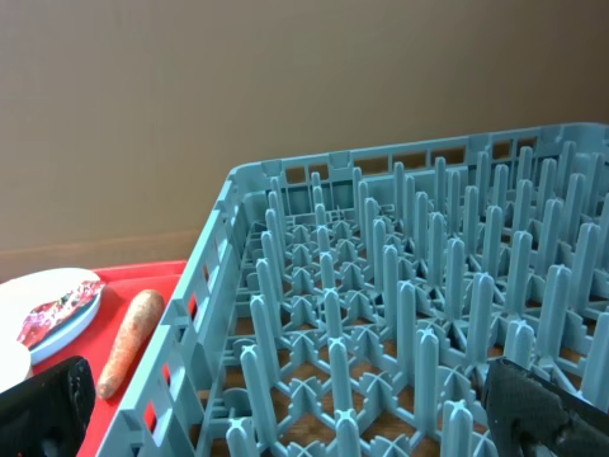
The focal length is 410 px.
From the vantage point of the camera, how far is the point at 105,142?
1.917 ft

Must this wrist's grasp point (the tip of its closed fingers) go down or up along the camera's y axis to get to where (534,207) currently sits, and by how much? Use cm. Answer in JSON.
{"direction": "up", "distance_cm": 5.8}

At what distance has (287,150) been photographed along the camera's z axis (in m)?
0.591

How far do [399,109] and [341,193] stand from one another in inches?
5.45

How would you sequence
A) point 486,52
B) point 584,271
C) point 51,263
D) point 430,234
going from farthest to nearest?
point 51,263
point 486,52
point 430,234
point 584,271

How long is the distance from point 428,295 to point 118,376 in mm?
290

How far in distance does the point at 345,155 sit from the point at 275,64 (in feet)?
0.500

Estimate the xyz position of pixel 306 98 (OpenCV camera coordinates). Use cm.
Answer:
(0.2, -17.8, 56.2)

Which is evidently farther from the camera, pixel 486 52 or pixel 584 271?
pixel 486 52

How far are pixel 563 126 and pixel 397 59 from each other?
0.226m

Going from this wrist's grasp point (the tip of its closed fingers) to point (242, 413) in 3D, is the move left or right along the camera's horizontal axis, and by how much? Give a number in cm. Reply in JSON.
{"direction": "left", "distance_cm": 4.2}

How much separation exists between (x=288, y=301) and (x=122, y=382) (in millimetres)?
168

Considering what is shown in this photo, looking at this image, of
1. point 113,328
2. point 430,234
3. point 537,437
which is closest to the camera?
point 537,437

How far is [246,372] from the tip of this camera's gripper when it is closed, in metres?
0.164

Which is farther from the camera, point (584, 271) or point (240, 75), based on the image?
point (240, 75)

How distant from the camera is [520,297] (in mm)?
358

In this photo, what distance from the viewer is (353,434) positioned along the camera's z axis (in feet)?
0.870

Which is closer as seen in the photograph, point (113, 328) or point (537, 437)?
point (537, 437)

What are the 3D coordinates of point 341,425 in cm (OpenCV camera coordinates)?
(2.4, 12.8, 26.7)

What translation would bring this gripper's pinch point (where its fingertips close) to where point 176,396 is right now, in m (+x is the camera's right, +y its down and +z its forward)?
(-0.076, 0.071, 0.159)

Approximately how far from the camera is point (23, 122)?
0.571 metres

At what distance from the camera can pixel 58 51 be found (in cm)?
53.3

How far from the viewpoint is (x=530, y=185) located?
1.387ft

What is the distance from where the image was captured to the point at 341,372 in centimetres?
31.2

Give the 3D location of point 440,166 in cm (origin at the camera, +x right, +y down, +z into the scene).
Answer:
(17.0, -7.7, 52.0)

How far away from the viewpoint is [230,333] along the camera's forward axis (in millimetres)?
385

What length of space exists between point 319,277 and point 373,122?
0.249m
